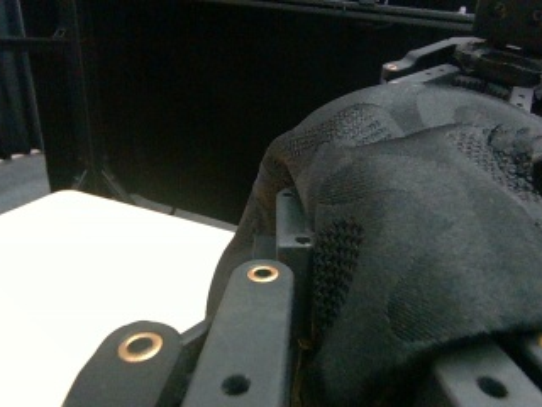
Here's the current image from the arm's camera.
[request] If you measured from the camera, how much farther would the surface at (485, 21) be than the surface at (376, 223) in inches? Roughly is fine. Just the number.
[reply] 5
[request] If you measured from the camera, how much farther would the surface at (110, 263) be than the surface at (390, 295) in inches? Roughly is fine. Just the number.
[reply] 16
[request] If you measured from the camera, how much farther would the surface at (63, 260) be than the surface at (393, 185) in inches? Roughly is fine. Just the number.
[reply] 16
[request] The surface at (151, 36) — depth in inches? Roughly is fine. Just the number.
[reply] 50
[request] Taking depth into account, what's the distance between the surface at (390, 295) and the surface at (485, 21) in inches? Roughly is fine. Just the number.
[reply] 8
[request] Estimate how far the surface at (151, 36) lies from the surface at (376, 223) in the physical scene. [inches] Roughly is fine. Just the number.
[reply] 55
